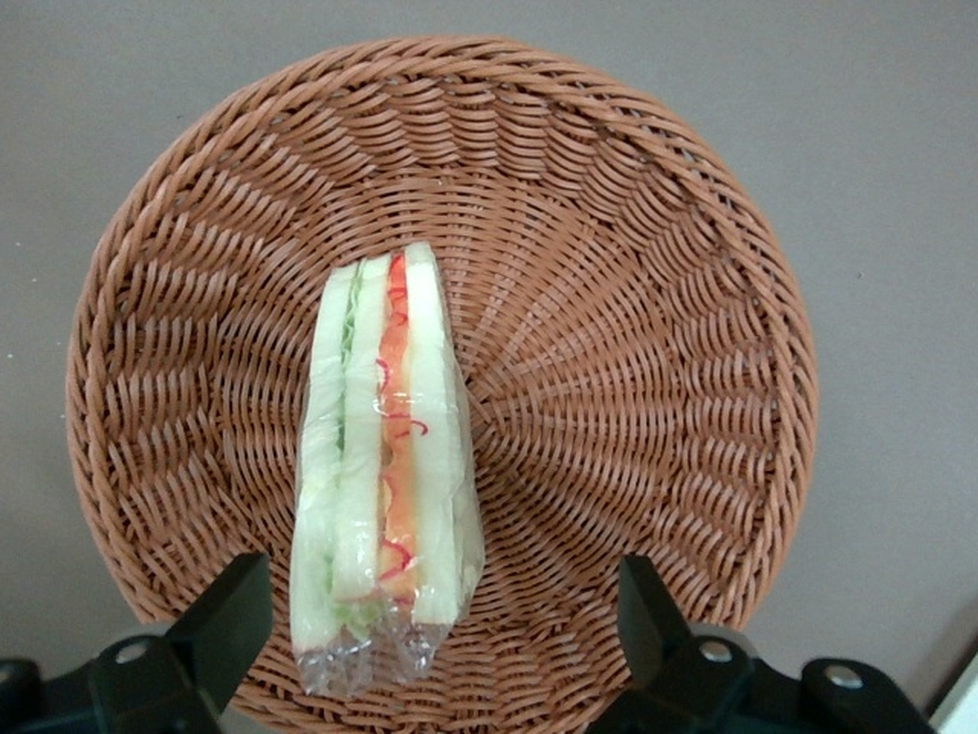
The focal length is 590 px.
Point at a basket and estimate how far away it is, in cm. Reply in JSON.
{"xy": [641, 306], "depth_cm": 26.4}
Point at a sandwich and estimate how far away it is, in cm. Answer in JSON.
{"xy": [381, 476], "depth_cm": 18.5}
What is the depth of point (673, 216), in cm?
23.4
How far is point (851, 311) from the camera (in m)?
0.282
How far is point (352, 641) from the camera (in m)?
0.167
